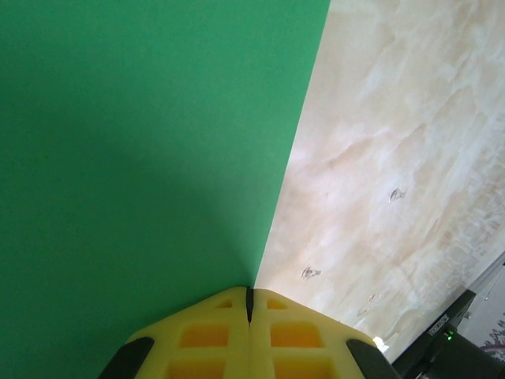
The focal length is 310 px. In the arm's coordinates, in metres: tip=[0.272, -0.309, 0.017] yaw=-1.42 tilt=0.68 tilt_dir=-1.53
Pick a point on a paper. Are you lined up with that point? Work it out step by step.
Paper: pixel (142, 142)
Spot straight below the gripper: (241, 297)
Offset right in the picture ~ -0.022 m
Offset up in the picture ~ 0.056 m
Picture right, in the arm's axes = (cos(yaw), sin(yaw)) = (cos(-1.42), sin(-1.42)) = (0.150, -0.989)
Picture up, in the arm's axes = (-sin(yaw), cos(yaw)) = (0.989, 0.150)
Move = offset right * picture right + offset up * picture up = -0.022 * (0.150, -0.989) + 0.056 * (0.989, 0.150) = (0.052, 0.030) m
Goal = tip + move = (0.272, -0.309) + (0.052, 0.030) = (0.324, -0.279) m
Length of the move = sqrt(0.052**2 + 0.030**2) = 0.060 m
Lined up (within 0.02 m)? 0.060 >= 0.02, so no
